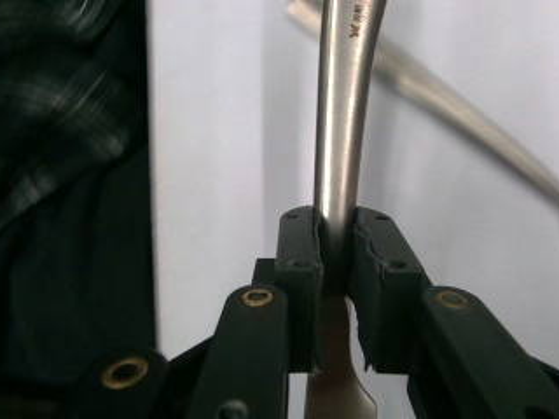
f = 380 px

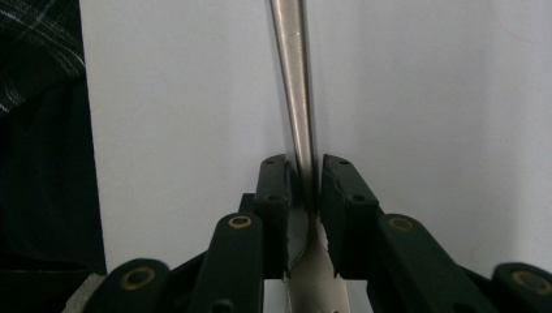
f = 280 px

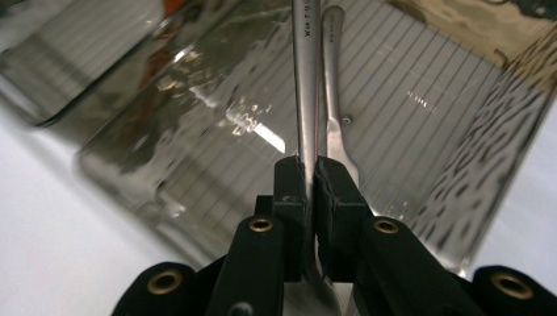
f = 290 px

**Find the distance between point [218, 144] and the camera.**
20.2 cm

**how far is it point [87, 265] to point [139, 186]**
5.7 cm

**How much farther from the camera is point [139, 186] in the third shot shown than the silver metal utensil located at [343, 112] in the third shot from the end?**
10.5 cm

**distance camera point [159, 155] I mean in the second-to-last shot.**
10.8 cm

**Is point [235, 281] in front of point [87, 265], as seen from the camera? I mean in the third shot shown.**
yes

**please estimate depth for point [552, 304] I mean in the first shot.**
13.2 cm

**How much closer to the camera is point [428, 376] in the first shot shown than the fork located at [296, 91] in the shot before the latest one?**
2.3 cm

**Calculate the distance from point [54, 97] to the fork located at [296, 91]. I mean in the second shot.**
16.8 cm

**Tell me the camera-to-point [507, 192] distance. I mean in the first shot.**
13.6 cm

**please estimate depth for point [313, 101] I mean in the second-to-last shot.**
9.6 cm

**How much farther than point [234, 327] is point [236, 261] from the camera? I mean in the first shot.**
7.8 cm

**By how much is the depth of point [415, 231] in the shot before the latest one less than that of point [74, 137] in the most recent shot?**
14.1 cm

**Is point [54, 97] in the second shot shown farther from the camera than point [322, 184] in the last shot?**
yes

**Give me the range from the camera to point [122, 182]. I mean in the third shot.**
19.4 cm

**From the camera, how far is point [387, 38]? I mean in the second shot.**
10.4 cm

